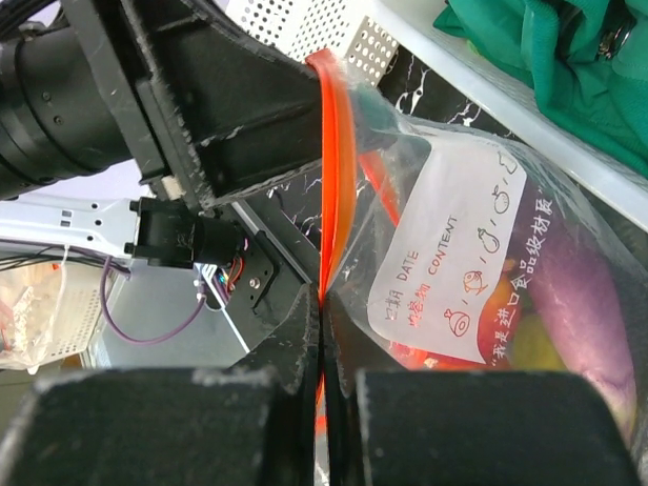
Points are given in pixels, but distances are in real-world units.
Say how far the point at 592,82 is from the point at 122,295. Somewhere around 83 centimeters.
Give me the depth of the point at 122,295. 82 centimeters or so.
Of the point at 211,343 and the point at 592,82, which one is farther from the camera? The point at 211,343 lies farther out.
